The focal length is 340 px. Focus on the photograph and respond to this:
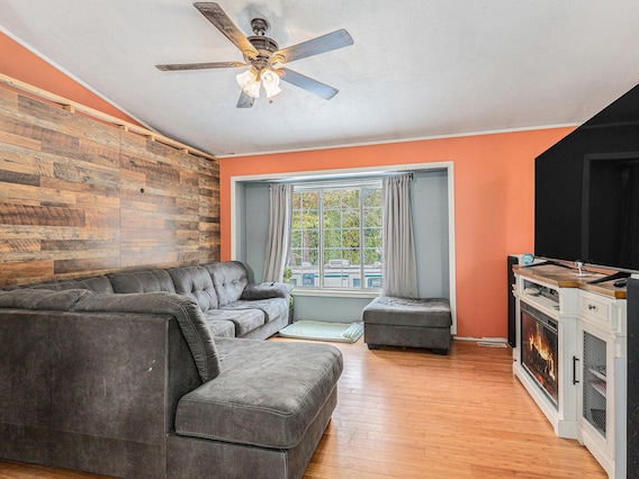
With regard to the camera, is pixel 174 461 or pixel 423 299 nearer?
pixel 174 461

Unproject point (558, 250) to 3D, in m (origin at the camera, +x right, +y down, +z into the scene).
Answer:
(1.82, 0.08, 2.54)

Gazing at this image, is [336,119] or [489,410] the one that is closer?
[489,410]

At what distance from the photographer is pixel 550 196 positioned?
268 centimetres

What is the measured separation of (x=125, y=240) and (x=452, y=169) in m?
3.75

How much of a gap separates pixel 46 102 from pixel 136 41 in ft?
3.02

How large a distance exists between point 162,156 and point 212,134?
70 cm

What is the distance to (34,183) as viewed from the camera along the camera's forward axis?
263 centimetres

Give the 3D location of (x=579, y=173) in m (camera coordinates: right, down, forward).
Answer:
(1.72, -0.44, 2.20)

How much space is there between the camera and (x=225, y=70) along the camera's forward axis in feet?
10.1

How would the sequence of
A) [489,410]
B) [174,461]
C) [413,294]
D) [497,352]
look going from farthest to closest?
[413,294]
[497,352]
[489,410]
[174,461]

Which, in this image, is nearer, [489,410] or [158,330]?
[158,330]

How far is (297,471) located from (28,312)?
157 centimetres

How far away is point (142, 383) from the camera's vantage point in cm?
156

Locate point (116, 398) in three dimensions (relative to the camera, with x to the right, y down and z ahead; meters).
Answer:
(-0.96, 0.75, 1.59)

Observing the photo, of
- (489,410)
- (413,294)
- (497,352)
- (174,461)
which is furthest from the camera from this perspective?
(413,294)

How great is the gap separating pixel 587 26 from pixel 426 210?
2396 millimetres

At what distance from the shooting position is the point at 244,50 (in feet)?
7.01

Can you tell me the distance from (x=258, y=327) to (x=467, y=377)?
7.02 feet

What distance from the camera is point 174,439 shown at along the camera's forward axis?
155 cm

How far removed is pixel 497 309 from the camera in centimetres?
390

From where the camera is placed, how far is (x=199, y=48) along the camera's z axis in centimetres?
280

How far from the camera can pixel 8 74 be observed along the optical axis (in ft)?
9.21
